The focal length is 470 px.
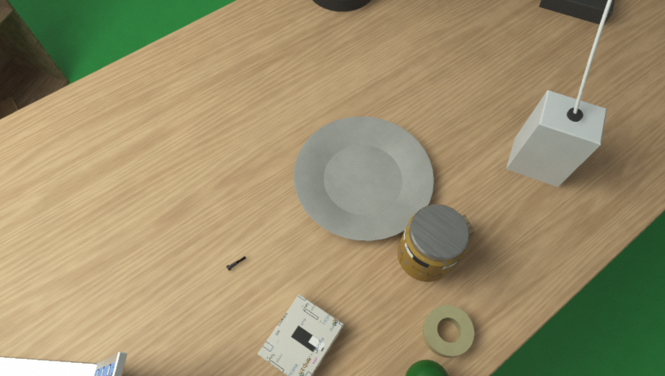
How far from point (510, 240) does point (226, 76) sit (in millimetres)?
537

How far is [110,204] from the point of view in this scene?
0.71 meters

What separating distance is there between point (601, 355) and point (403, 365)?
86.7 centimetres

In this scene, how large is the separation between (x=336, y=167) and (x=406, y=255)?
18.9cm

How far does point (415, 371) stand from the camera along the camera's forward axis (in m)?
0.56

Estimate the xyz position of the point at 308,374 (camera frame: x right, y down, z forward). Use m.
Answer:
(-0.030, 0.231, 0.580)

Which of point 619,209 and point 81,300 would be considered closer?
point 81,300

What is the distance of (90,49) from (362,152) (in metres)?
1.31

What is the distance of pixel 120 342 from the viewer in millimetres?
620

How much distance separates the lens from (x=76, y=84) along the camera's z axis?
803 mm

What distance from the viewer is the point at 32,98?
152.0 centimetres

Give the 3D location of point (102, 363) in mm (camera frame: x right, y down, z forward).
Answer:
(-262, 201, 539)

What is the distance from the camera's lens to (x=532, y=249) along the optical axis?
686 millimetres

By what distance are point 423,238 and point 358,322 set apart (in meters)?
0.15

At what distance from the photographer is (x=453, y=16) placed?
888 millimetres

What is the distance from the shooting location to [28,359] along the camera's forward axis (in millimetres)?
598

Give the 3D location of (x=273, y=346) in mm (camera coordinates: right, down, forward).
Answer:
(-74, 200, 594)

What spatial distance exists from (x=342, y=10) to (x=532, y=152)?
17.21 inches

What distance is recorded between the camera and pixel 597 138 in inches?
24.34
